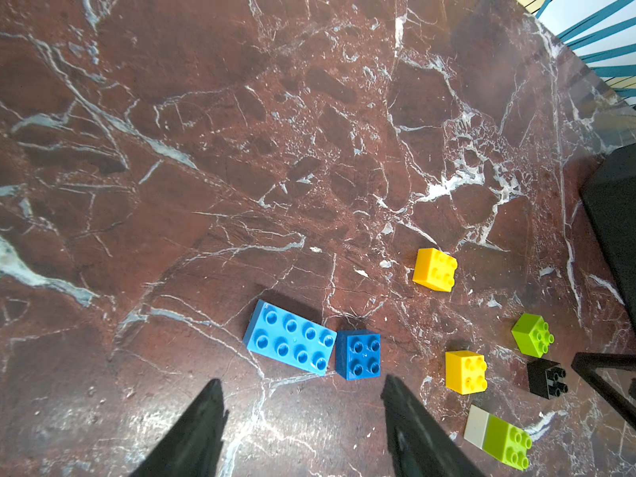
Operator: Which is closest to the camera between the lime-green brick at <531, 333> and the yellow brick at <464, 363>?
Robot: The yellow brick
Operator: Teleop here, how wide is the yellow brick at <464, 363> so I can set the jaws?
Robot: 36 millimeters
